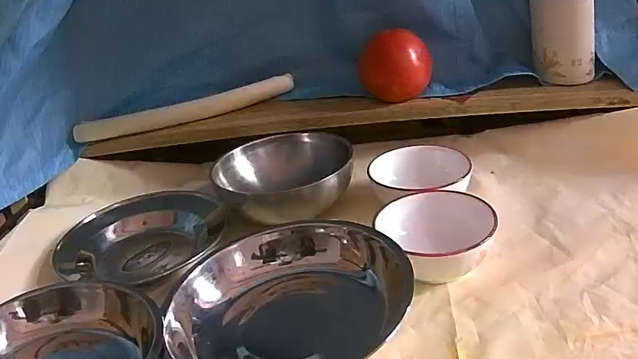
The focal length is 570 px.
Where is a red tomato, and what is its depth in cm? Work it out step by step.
Pixel: (394, 65)
Endpoints: (358, 65), (432, 65)
Apparent size = 432 - 358 = 74 px
Physical size: about 7.0 cm
Depth = focal length * physical size / apparent size = 570 * 7.0 / 74 = 53.9 cm
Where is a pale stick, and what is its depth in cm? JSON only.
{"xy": [183, 110], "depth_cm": 55.5}
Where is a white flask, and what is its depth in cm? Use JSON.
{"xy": [562, 27], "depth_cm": 47.9}
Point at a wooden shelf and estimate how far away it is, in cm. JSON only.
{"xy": [467, 102], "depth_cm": 50.8}
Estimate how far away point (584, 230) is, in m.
0.415
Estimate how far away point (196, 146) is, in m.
0.588
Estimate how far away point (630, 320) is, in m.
0.321
